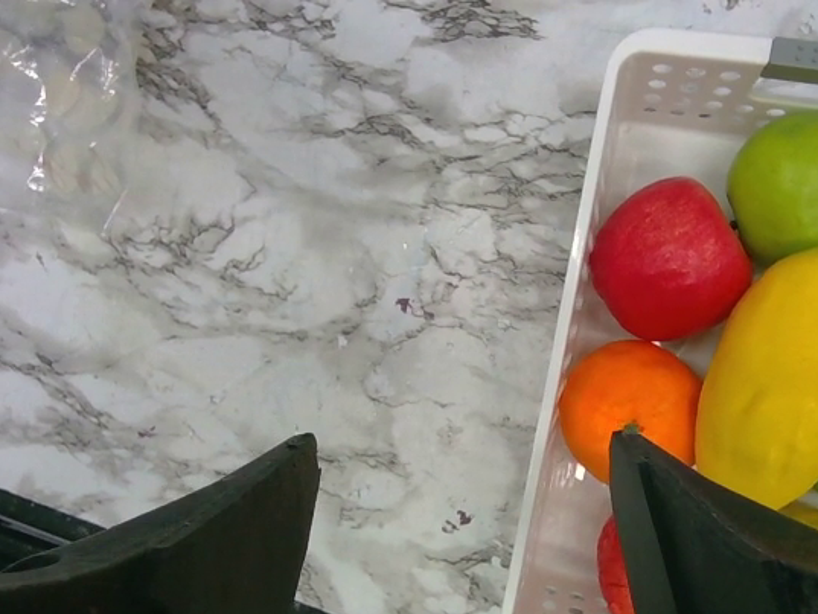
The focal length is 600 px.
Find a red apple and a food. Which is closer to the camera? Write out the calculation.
Red apple: pixel (614, 585), depth ≈ 29.5 cm
Food: pixel (669, 262), depth ≈ 26.4 cm
Comparison: 26.4 < 29.5
Answer: food
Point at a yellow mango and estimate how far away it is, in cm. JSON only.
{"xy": [780, 381], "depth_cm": 23.9}
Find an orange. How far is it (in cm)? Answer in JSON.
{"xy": [631, 384], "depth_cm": 27.7}
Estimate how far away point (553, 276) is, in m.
0.346
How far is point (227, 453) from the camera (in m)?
0.390
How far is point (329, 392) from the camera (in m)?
0.375
